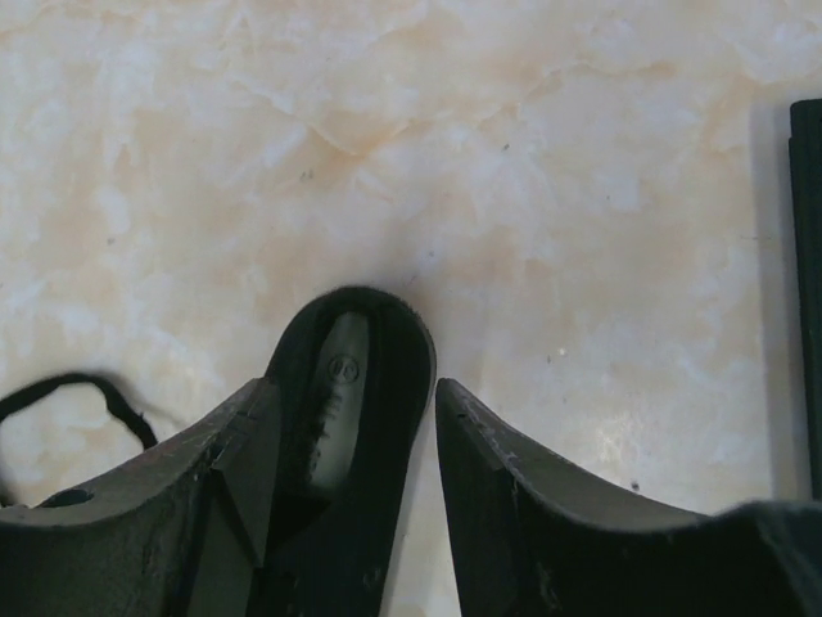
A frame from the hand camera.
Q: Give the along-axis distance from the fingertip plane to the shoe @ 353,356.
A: approximately 30 mm
